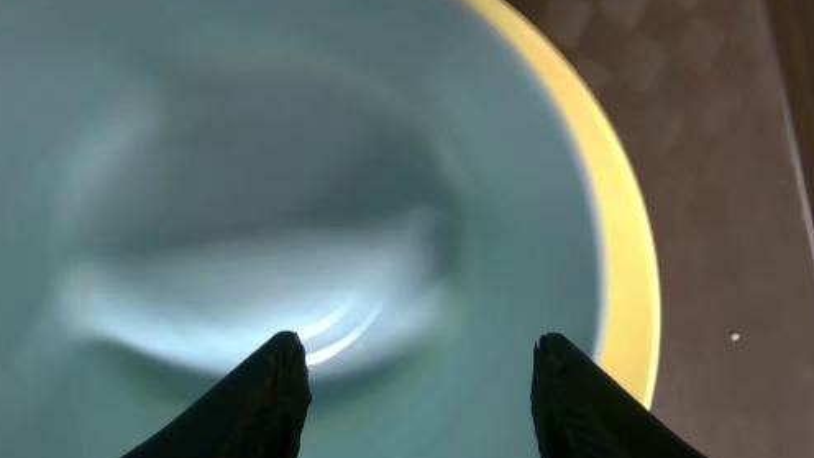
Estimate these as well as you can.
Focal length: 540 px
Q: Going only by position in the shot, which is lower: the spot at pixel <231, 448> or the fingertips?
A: the spot at pixel <231, 448>
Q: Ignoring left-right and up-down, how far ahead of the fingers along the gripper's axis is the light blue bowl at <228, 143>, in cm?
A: 4
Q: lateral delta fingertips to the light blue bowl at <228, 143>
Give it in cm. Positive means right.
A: -4
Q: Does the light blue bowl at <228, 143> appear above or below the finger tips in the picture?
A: above
